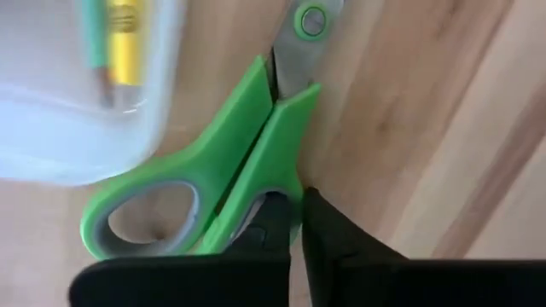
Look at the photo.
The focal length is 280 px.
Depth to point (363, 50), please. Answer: The camera sees point (363, 50) at a depth of 8.0 cm.
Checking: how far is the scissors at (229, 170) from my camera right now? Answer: Seen from the camera, the scissors at (229, 170) lies at a depth of 8.2 cm.
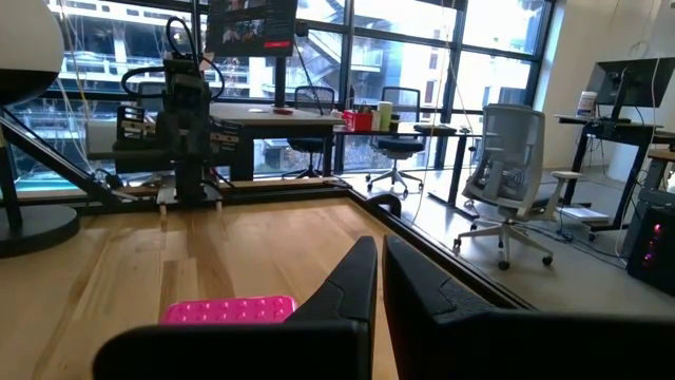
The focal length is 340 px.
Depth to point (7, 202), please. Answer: The camera sees point (7, 202) at a depth of 50.4 cm.
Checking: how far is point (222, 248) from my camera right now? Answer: Seen from the camera, point (222, 248) lies at a depth of 56.3 cm.
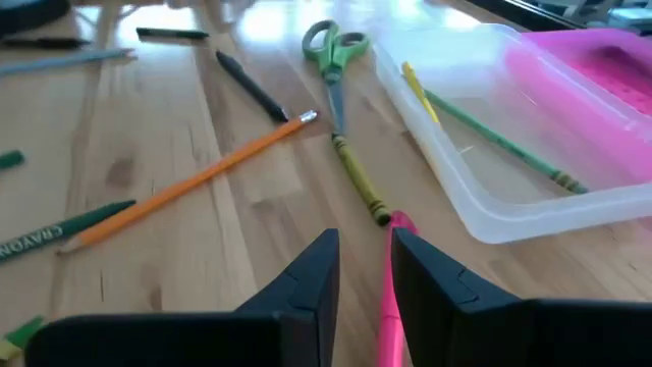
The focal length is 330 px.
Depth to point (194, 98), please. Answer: The camera sees point (194, 98) at a depth of 28.7 cm.
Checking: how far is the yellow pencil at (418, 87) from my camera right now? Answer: Seen from the camera, the yellow pencil at (418, 87) lies at a depth of 27.1 cm.
